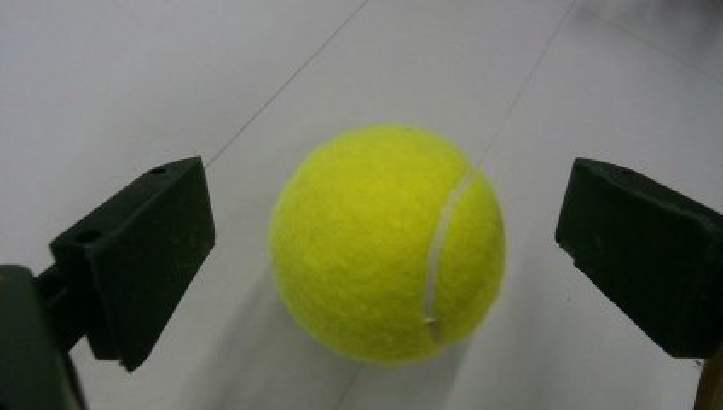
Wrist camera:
Ignore everything else; how wide is the tennis ball, in millimetres? 59 mm
distance camera the tennis ball
Measure in millimetres. 79 mm
